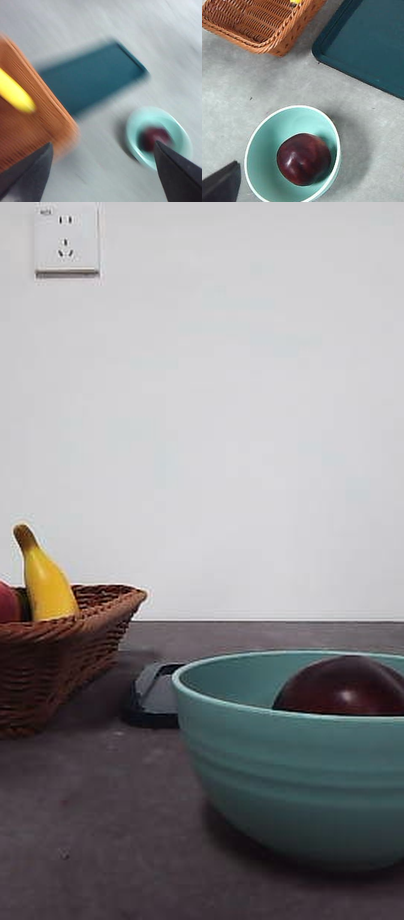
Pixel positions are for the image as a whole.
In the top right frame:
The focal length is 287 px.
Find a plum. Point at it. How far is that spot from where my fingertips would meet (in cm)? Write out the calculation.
Where the fingertips would meet: pixel (325, 169), depth ~ 12.3 cm
Plum: pixel (303, 159), depth ~ 31.5 cm
Forward = object depth - fingertip depth = 31.5 - 12.3 = 19.2 cm
Right of the fingertips ~ -2.2 cm
Down from the fingertips ~ 3.5 cm
Straight-line distance = sqrt(forward**2 + right**2 + down**2) = sqrt(19.2**2 + (-2.2)**2 + 3.5**2) = 19.6 cm
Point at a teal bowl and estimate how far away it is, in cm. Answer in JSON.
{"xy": [261, 165], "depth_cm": 35.5}
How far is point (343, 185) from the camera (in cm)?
35.3
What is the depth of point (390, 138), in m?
0.359
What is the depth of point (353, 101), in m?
0.399
